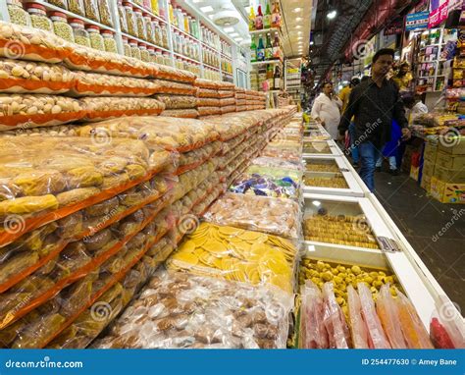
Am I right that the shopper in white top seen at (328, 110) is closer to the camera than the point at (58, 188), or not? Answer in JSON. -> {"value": false}
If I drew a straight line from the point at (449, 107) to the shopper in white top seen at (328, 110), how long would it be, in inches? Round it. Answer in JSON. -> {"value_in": 82}
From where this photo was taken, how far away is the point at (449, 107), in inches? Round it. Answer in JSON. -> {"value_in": 193}
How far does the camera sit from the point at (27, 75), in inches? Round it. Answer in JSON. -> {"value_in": 38}
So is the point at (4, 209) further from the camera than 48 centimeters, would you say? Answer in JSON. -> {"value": true}
